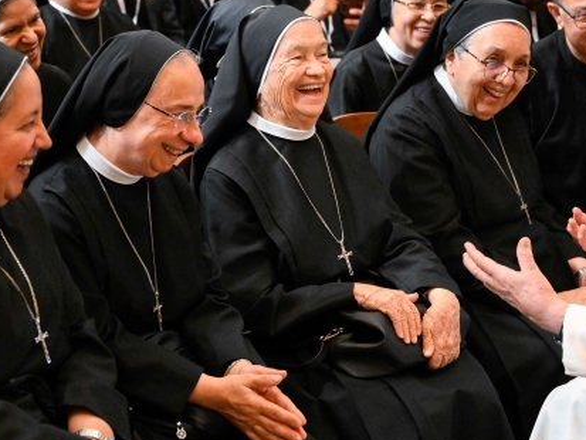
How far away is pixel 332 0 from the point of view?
727 cm

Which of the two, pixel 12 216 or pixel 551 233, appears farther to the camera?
pixel 551 233

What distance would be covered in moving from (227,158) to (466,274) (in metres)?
0.97

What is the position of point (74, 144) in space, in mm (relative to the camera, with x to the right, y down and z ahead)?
(-605, -211, 3351)

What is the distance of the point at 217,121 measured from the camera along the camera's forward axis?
3.84m

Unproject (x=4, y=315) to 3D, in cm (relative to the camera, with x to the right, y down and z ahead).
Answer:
(-65, 22, 272)

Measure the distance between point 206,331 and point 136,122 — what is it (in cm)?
62

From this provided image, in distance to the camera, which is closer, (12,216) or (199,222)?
(12,216)

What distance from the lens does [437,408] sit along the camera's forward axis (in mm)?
3486

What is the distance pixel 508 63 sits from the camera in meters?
4.25

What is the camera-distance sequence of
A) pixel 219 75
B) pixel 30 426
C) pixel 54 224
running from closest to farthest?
1. pixel 30 426
2. pixel 54 224
3. pixel 219 75

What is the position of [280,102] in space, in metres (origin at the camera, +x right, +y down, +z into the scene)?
(-0.04, -0.38, 3.84)

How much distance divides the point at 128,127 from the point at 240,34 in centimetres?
78

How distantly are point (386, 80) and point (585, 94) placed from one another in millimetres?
1136

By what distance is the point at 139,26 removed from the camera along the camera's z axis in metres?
8.19

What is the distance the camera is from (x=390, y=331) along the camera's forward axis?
3556mm

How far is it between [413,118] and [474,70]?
0.28 metres

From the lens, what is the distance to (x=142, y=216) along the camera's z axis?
11.0ft

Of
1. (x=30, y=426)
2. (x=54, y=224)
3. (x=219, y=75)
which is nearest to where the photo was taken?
(x=30, y=426)

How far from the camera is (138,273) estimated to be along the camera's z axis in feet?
10.9

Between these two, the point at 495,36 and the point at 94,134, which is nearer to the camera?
the point at 94,134

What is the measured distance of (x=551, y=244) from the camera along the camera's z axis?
4.46 m

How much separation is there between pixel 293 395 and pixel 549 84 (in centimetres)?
217
